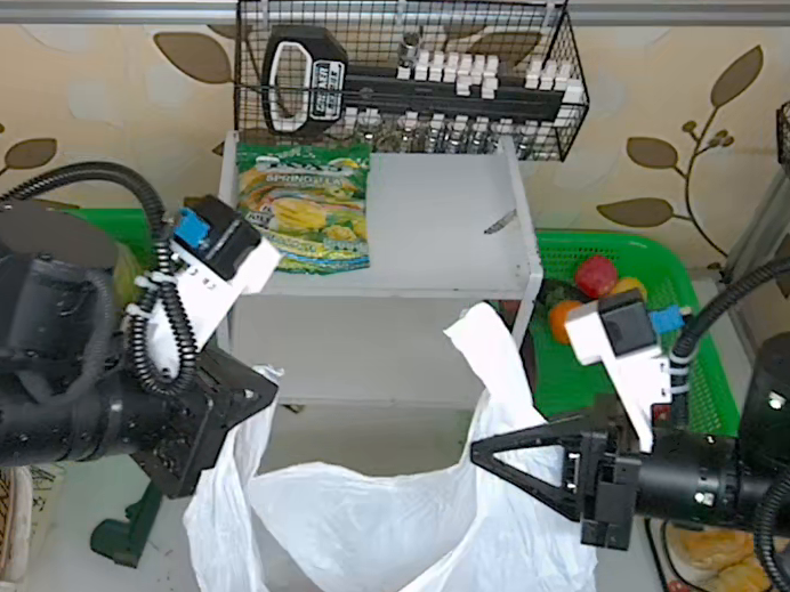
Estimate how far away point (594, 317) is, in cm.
49.8
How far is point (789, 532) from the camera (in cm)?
47.9
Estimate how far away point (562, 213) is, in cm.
118.8
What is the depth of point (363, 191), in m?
0.819
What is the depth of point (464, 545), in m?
0.574
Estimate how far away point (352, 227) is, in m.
0.778
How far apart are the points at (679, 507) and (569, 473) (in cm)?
6.5
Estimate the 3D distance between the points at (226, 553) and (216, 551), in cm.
0.7
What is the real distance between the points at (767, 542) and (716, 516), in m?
0.035
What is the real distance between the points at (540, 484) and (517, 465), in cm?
1.8
